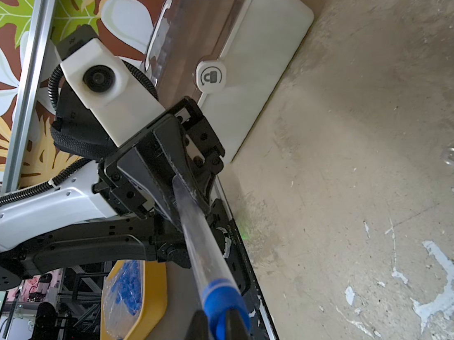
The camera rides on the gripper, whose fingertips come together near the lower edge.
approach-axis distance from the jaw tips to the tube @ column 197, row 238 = 49 mm
